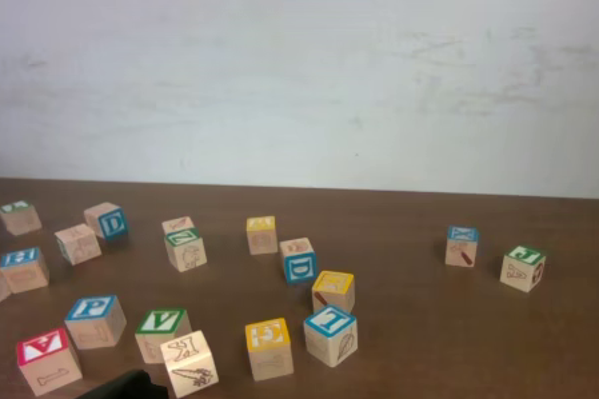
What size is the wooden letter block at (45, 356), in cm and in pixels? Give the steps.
Actual span ≈ 4.1 cm
Endpoints: (38, 336), (58, 387)
Apparent span = √((58 − 38)² + (387 − 336)²) = 55 px
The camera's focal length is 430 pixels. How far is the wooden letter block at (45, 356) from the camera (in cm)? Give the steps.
Depth = focal length × actual span / apparent span = 430 × 4.1 / 55 = 32.1 cm
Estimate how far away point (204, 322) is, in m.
0.386
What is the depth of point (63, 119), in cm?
64.8
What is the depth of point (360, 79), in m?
0.574
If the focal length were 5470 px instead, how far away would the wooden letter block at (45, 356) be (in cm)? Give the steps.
Depth = focal length × actual span / apparent span = 5470 × 4.1 / 55 = 407.8 cm
